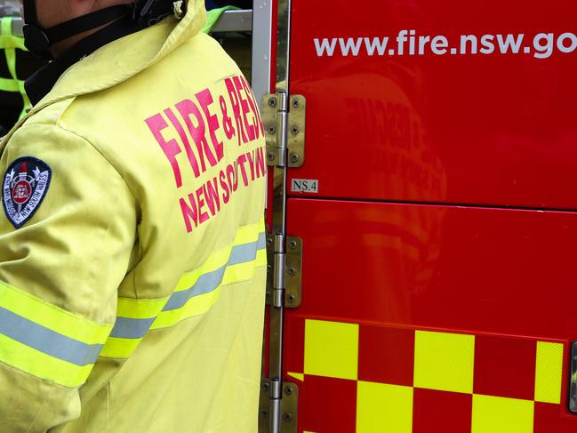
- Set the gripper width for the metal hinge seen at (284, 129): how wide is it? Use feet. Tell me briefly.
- About 0.2 ft across.
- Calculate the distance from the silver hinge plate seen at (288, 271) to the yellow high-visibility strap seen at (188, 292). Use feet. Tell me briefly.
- Straight line: 1.3 ft.
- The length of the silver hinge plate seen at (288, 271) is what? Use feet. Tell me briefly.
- Somewhere around 0.4 ft.
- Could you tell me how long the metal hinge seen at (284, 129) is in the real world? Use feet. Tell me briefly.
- 0.4 ft end to end.
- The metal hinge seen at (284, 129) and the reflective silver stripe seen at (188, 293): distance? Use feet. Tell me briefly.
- roughly 1.4 ft
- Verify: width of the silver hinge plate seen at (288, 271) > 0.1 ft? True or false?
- True
